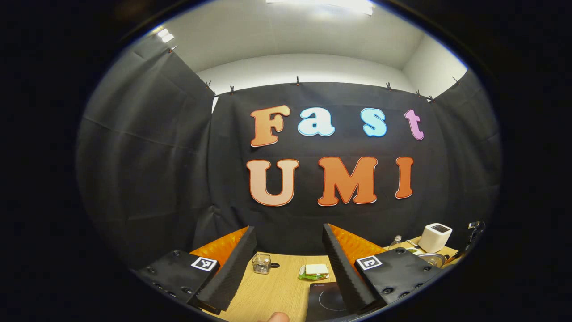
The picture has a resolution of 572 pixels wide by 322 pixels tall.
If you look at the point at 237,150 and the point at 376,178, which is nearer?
the point at 376,178

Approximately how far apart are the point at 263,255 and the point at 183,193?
57.6 centimetres

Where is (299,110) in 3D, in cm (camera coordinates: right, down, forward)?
(9.4, -39.9, 90.0)

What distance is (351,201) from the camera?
736 mm

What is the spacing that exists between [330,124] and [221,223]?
41.43 inches

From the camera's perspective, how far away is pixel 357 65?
1593 millimetres

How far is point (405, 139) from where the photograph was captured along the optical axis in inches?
28.22

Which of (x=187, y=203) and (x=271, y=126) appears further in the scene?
(x=271, y=126)

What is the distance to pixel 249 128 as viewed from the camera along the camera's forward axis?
940 millimetres

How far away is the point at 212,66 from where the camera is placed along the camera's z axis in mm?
2040

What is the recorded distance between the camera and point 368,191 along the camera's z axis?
0.72 meters

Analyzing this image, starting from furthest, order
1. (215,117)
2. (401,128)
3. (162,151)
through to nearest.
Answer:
(215,117) > (401,128) > (162,151)

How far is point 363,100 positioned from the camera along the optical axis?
83.0 cm

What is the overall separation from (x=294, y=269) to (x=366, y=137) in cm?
95.1

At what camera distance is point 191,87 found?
2.226 ft

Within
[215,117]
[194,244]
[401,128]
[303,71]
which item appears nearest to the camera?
[194,244]

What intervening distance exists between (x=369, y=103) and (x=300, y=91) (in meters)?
0.52

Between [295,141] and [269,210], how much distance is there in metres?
0.50

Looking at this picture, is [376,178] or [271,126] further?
[271,126]

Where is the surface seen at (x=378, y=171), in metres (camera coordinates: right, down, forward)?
(0.559, 0.058, 0.727)

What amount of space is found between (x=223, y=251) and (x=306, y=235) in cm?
80.8

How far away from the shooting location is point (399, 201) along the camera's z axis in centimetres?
67.0

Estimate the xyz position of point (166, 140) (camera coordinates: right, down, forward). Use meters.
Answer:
(-0.608, -0.131, 0.540)
